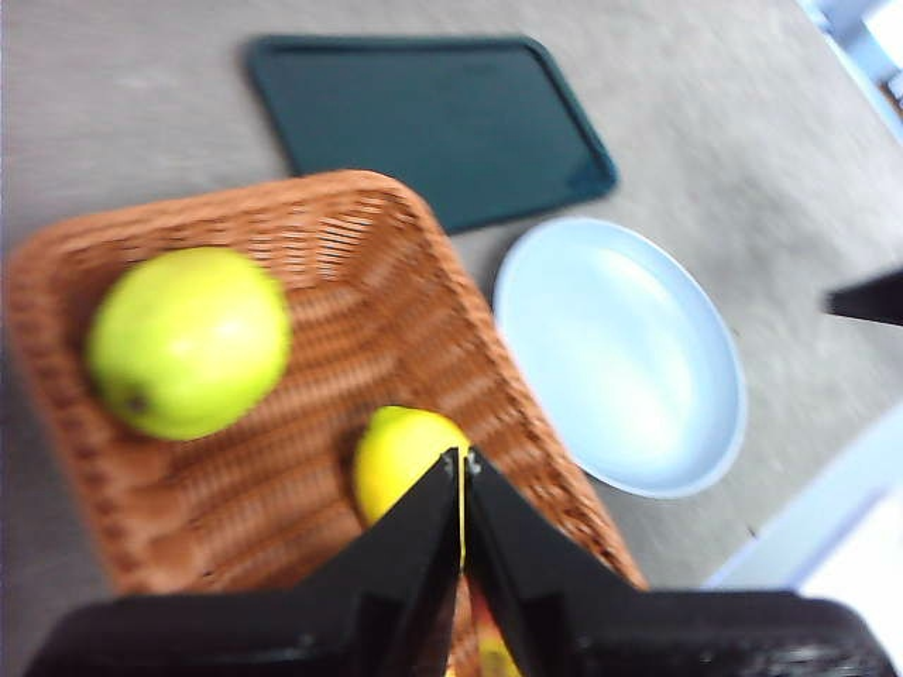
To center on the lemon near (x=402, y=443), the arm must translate left.
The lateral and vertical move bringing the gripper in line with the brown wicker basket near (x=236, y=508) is 10.2 cm left and 10.1 cm down.
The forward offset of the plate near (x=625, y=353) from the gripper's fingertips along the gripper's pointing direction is 31.1 cm.
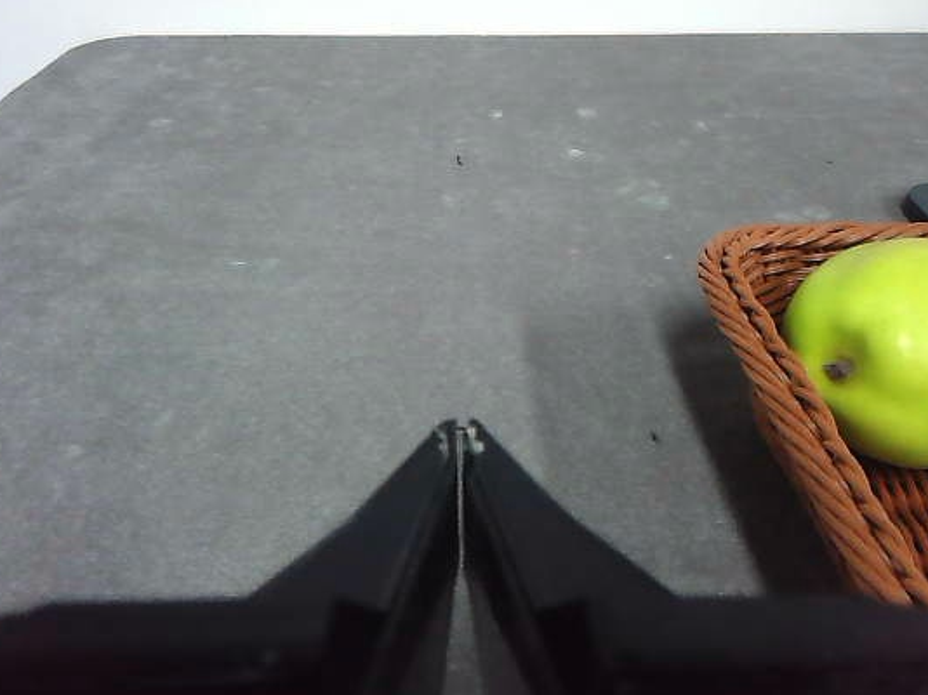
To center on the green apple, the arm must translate right.
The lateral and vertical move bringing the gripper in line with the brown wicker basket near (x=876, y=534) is 10.0 cm right and 5.0 cm down.
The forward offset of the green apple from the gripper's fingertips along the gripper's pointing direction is 9.8 cm.
